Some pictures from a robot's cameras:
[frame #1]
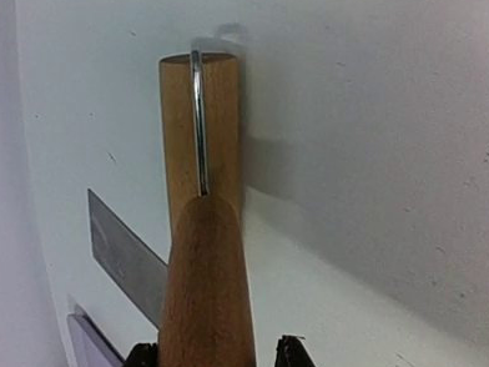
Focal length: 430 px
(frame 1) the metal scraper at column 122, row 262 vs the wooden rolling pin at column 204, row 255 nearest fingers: the wooden rolling pin
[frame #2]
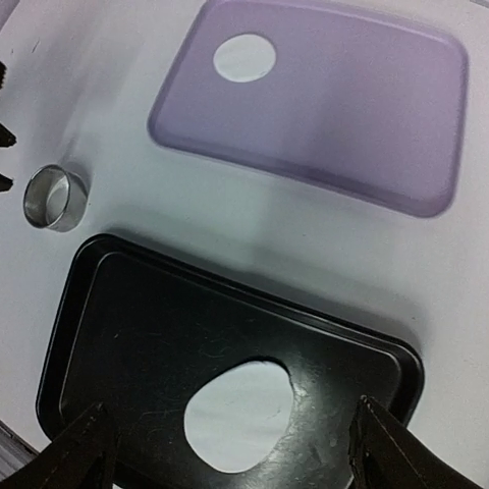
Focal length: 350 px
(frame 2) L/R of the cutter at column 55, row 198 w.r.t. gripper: left
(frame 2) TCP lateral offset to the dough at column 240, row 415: right: 0.007 m
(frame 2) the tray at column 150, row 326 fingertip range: 0.245 m
